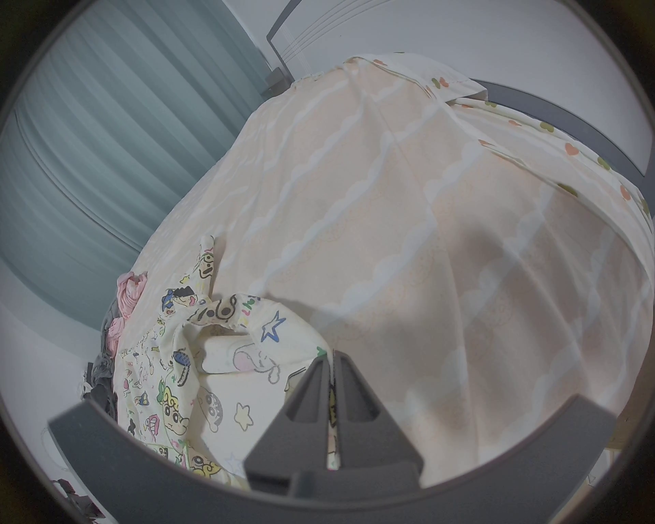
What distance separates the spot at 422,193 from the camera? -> 118 millimetres.
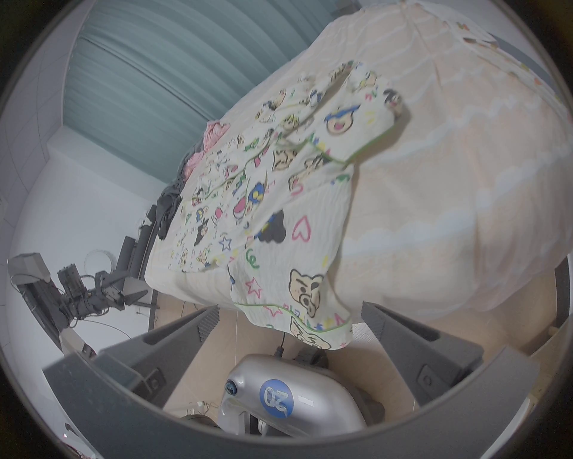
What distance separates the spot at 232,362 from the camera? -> 646 millimetres.
